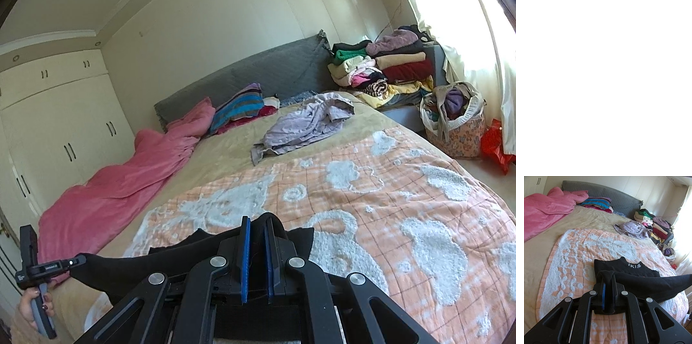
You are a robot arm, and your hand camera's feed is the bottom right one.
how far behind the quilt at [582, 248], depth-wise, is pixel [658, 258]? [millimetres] about 259 mm
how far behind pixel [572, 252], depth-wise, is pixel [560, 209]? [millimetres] about 172 mm
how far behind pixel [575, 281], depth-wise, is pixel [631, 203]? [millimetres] about 1329 mm
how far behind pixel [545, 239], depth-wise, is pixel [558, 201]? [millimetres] about 161 mm
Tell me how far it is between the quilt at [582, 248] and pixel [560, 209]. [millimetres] about 509 mm
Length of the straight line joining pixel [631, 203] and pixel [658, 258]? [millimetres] about 1707 mm
